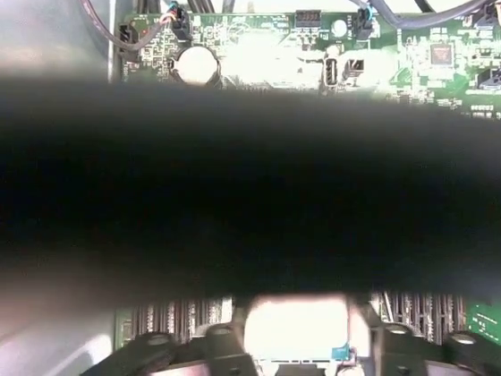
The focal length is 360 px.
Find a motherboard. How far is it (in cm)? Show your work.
Position in the image: (467, 67)
Opposite edges: (346, 94), (355, 12)
Apparent size = sqrt((355 - 346)^2 + (94 - 12)^2) = 82 px
True size: about 4.3 cm
Distance from the camera = focal length * true size / apparent size = 360 * 4.3 / 82 = 18.9 cm
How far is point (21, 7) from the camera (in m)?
0.11
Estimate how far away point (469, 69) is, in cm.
17.8
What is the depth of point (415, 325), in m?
0.17
